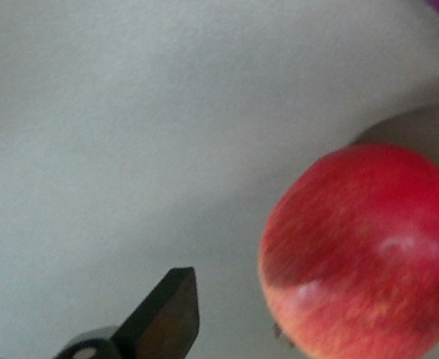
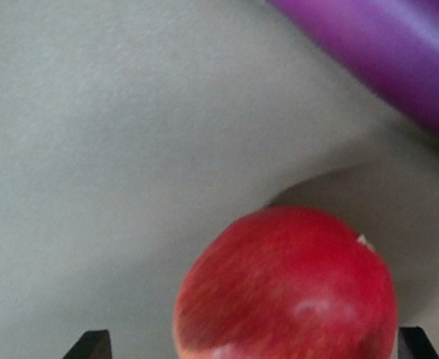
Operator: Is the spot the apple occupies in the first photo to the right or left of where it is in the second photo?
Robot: Right.
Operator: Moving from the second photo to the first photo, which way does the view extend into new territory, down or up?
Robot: Down.
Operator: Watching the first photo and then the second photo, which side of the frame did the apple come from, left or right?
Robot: Right.
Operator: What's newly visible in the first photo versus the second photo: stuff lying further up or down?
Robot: Down.
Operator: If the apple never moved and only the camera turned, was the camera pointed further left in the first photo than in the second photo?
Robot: Yes.
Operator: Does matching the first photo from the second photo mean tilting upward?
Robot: No.
